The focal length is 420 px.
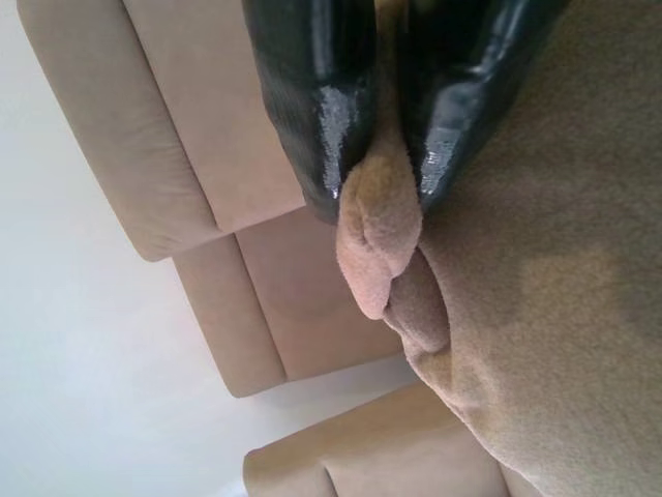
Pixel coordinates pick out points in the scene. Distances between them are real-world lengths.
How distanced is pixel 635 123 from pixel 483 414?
0.258ft

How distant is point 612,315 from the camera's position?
0.276ft

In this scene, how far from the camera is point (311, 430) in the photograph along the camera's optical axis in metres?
0.930

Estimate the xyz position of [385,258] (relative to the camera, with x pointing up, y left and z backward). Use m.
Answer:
(-0.003, -0.009, -0.073)

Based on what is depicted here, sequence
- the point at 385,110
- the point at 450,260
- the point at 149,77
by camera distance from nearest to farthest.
the point at 385,110 → the point at 450,260 → the point at 149,77

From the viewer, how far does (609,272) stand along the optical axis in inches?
3.26

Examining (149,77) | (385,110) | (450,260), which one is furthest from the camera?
(149,77)

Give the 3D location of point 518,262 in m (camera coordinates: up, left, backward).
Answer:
(-0.004, -0.040, -0.089)

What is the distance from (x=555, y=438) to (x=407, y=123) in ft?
0.279

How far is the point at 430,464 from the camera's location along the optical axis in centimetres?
92.0

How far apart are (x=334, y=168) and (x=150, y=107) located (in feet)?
2.852

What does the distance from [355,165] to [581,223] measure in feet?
0.158

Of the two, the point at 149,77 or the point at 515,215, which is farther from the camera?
the point at 149,77

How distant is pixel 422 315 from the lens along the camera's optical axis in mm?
106

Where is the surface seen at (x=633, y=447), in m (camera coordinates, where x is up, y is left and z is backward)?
(-0.044, -0.065, -0.091)

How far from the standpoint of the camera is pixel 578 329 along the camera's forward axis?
0.289ft

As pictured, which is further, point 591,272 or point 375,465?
point 375,465

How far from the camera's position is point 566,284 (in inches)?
3.41

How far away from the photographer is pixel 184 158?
0.871m

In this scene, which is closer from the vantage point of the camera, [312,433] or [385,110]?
[385,110]

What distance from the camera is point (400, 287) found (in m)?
0.104

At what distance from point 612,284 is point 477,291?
0.085 feet
